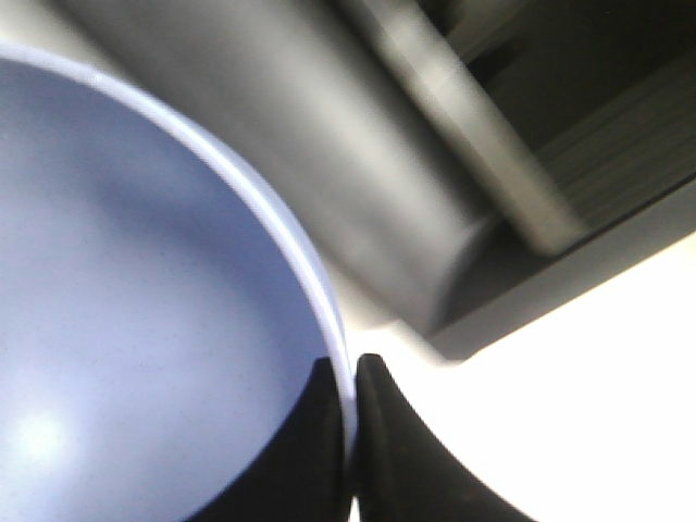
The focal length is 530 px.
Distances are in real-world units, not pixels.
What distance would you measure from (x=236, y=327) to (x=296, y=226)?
6.0 centimetres

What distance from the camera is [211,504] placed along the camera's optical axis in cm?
6.5

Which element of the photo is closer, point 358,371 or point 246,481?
point 246,481

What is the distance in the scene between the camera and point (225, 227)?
0.492 feet

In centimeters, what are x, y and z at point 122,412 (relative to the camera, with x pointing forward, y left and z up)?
(17.3, 7.4, -5.2)

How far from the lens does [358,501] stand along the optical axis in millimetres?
99

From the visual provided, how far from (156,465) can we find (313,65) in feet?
0.825

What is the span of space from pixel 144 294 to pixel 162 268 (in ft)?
0.037

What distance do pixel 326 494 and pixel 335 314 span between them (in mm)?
47

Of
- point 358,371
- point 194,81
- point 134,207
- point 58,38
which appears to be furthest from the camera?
point 58,38

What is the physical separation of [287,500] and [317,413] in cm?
2.3

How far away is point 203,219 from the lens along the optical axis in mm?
152

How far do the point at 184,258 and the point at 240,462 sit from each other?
63 millimetres

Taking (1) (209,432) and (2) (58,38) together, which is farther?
(2) (58,38)

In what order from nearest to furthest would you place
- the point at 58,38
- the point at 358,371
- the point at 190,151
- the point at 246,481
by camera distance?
the point at 246,481 → the point at 358,371 → the point at 190,151 → the point at 58,38

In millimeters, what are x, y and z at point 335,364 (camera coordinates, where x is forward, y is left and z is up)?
(101, 3, -22)

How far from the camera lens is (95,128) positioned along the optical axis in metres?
0.141

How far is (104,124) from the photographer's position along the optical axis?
0.456 ft

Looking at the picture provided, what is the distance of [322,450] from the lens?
3.06 inches

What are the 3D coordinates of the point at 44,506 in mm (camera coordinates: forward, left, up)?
(164, 94, -78)

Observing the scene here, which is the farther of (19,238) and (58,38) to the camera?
(58,38)

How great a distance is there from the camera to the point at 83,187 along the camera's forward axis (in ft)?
0.519

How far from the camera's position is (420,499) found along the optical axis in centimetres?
6.5
